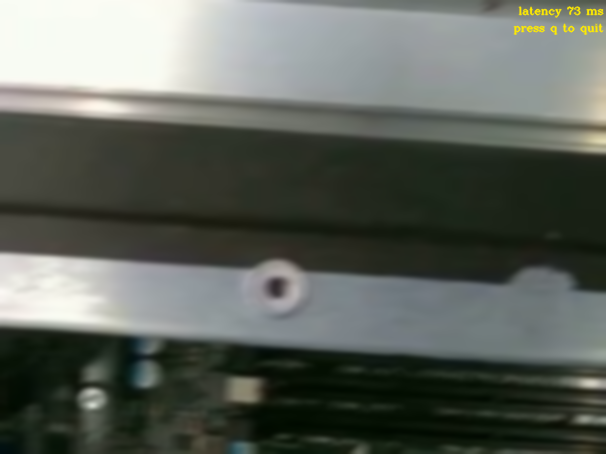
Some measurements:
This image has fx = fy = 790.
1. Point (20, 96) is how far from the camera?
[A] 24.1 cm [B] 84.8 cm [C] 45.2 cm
A
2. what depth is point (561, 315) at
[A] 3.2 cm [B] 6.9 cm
B
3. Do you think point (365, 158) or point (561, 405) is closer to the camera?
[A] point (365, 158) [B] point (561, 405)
A
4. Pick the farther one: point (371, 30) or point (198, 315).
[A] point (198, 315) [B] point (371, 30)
B
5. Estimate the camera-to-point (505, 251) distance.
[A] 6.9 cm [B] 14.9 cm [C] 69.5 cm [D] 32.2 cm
A
